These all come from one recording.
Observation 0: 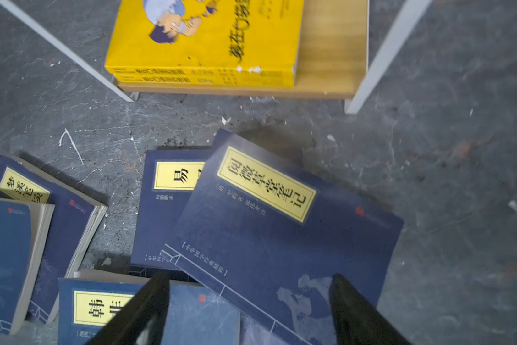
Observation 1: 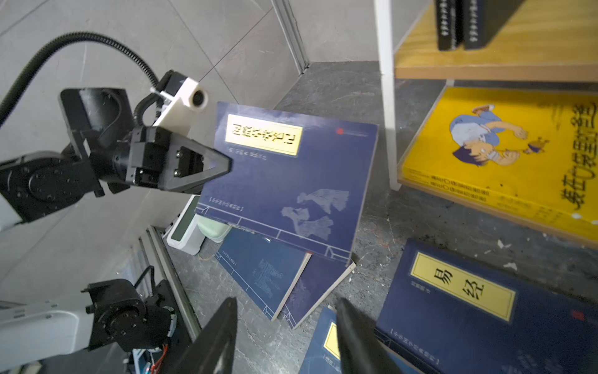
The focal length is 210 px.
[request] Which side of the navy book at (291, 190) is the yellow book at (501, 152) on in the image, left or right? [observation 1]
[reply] right
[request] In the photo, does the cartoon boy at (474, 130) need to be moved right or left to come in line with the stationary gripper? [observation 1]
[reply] left
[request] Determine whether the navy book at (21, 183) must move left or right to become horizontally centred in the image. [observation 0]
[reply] right
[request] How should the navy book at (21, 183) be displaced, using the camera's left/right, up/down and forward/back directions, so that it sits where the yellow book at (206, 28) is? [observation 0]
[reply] 25.5 cm to the right, 15.6 cm up, 5.9 cm back
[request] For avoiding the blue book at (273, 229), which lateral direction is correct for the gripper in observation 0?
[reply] left
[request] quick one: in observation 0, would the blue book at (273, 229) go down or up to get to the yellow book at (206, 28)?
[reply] up
